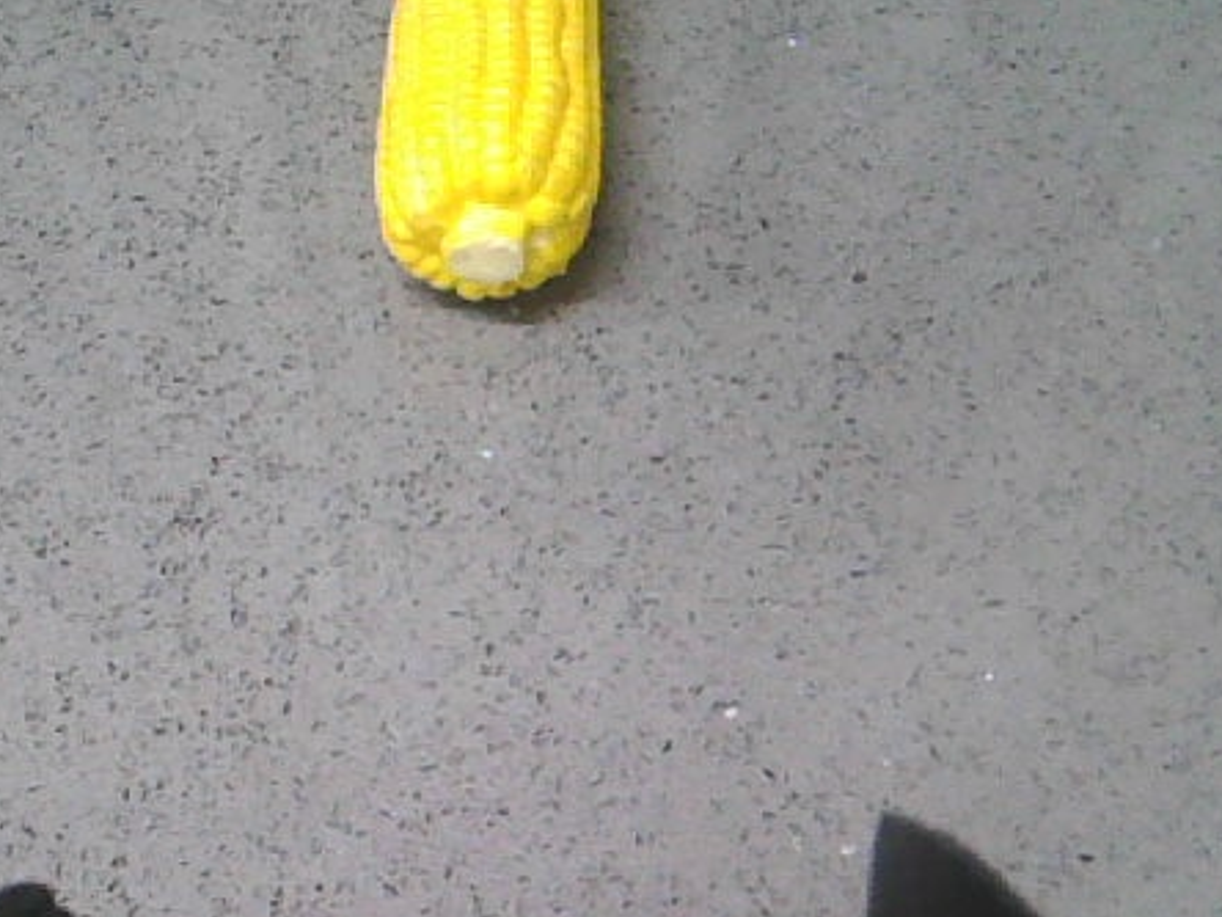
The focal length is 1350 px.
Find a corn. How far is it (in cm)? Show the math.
Position in the image: (485, 172)
Edge pixels: (378, 136), (598, 136)
Size in pixels = 598 − 378 = 220 px
Physical size ≈ 4.9 cm
Distance = focal length × physical size / size in pixels = 1350 × 4.9 / 220 = 30.1 cm
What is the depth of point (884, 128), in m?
0.349
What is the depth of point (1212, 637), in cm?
28.1
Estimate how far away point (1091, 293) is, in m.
0.324
